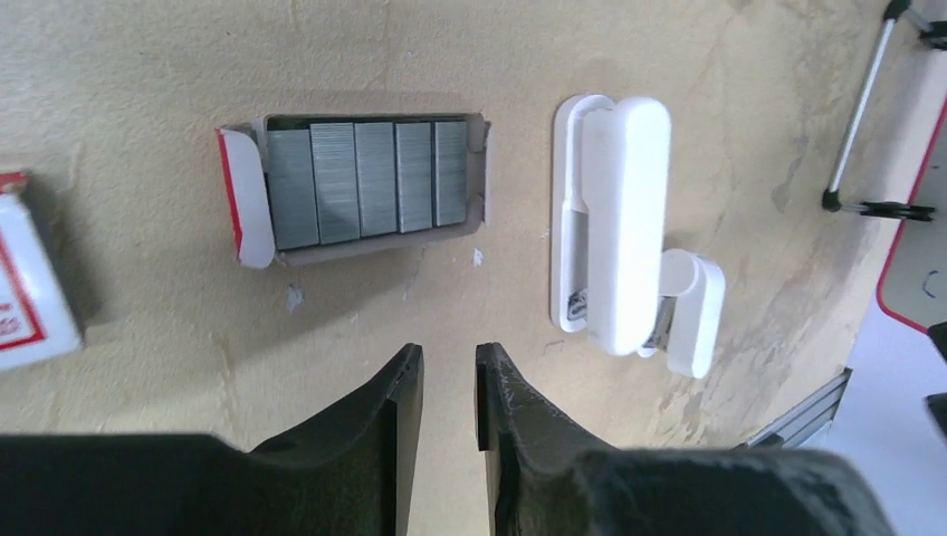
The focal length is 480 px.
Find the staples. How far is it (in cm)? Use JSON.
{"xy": [363, 184], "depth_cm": 14.5}
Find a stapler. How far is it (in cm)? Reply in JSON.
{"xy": [620, 218], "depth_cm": 17.7}
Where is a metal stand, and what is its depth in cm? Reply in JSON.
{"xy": [860, 112], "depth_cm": 37.0}
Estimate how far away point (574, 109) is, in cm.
18.6
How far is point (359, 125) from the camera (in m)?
0.14
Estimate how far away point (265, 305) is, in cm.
14.6
